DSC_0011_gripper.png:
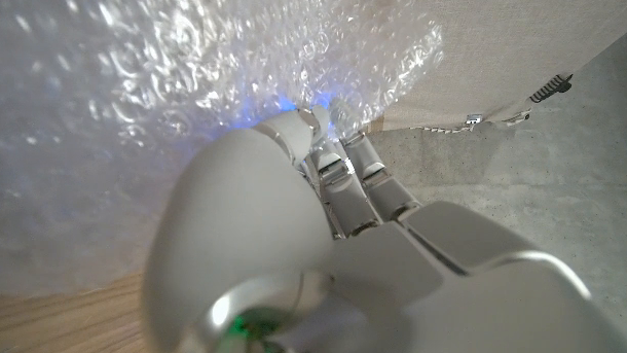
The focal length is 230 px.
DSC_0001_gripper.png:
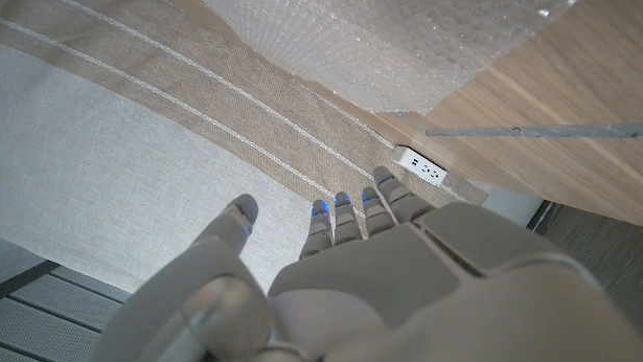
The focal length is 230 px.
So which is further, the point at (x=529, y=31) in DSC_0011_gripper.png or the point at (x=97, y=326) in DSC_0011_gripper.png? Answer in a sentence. That would be the point at (x=529, y=31) in DSC_0011_gripper.png.
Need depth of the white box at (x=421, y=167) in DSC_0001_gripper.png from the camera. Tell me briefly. Looks like 0.650 m.
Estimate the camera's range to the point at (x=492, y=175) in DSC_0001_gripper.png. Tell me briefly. 0.437 m.
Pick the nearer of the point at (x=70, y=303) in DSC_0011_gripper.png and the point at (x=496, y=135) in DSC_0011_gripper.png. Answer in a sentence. I'd say the point at (x=70, y=303) in DSC_0011_gripper.png.
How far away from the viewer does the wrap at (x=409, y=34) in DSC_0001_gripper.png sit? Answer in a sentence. That's 0.187 m.
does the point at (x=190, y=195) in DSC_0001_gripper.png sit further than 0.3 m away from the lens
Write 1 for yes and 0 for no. 1
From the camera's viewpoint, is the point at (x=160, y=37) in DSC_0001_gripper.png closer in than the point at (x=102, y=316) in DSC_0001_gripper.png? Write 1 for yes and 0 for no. 1
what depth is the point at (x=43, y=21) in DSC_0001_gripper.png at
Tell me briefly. Estimated at 0.601 m.
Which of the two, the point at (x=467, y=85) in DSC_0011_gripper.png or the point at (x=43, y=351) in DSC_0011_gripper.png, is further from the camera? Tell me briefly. Looks like the point at (x=467, y=85) in DSC_0011_gripper.png.
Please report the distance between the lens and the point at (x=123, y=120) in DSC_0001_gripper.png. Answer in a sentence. The camera is 0.656 m from the point at (x=123, y=120) in DSC_0001_gripper.png.
